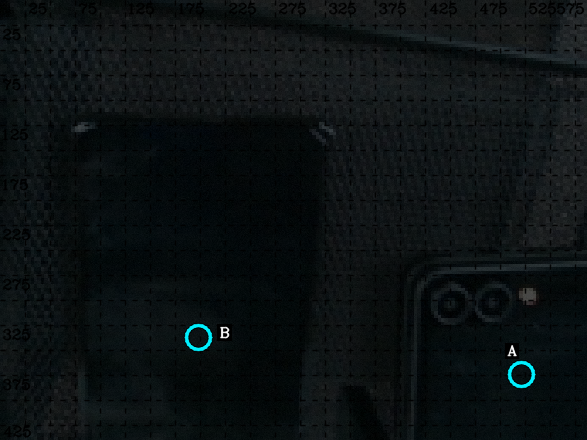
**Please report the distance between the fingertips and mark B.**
Approximately 0.7 inches.

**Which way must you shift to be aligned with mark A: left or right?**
Right.

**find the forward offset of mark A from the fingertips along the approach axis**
Approximately 0.5 inches.

